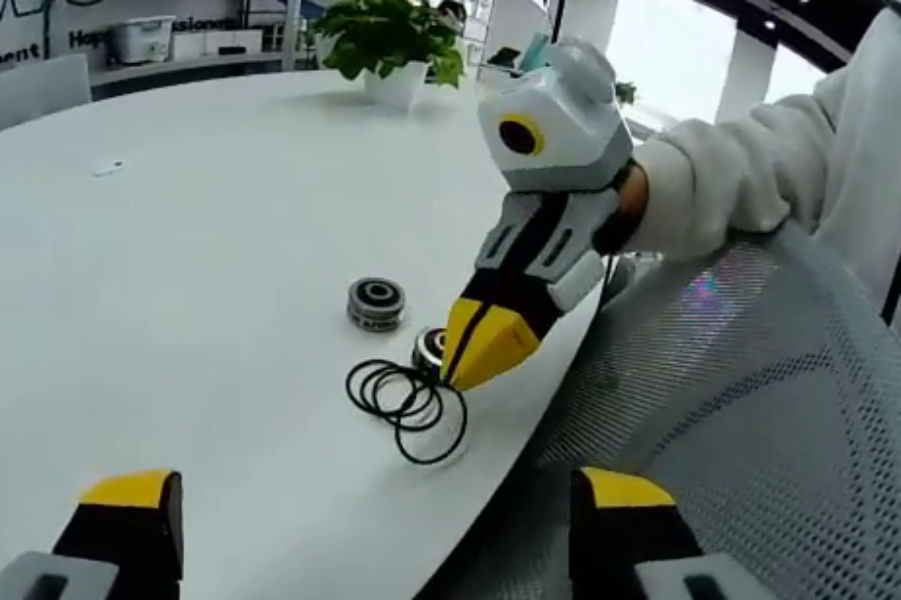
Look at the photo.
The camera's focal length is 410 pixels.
Taking depth into account, the potted plant @ [391, 36] and the metal wheel @ [376, 303] are 754 mm apart.
Measured across, the metal wheel comes to 41 mm.
From where the picture was taken, the potted plant is about 789 mm away.
